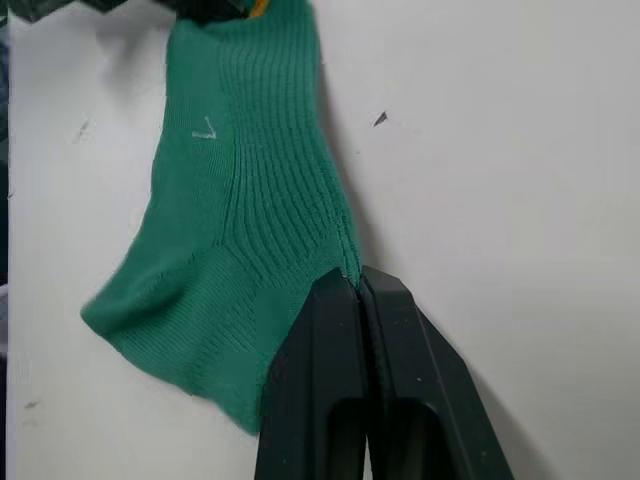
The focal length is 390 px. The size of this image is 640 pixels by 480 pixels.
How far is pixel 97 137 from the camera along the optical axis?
195 millimetres

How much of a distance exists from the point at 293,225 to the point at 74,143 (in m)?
0.150

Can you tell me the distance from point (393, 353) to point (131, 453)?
0.324ft

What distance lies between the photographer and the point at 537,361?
9.6cm

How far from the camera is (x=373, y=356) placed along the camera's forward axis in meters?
0.067

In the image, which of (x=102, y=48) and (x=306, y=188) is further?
(x=102, y=48)

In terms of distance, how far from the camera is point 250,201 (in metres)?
0.127

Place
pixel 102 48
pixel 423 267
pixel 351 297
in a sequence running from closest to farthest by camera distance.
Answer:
1. pixel 351 297
2. pixel 423 267
3. pixel 102 48

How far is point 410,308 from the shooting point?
7.2 centimetres

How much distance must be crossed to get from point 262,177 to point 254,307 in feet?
0.140

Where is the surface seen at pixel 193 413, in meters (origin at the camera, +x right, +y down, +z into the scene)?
(-0.038, 0.052, 0.117)

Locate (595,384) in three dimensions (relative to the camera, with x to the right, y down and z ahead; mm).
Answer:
(65, 34, 91)

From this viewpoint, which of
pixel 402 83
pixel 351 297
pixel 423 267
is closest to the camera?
pixel 351 297

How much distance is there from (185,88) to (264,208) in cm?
8.0

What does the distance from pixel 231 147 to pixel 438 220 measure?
7.6cm

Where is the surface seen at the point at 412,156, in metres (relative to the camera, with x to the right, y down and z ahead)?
(0.031, -0.027, 0.130)

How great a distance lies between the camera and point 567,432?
0.089m

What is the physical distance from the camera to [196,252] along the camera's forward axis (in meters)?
0.128

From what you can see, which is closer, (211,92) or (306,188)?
(306,188)

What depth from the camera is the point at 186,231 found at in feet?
0.440

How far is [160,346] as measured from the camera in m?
0.121

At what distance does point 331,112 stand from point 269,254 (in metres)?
0.065

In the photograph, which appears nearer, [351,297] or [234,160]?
[351,297]
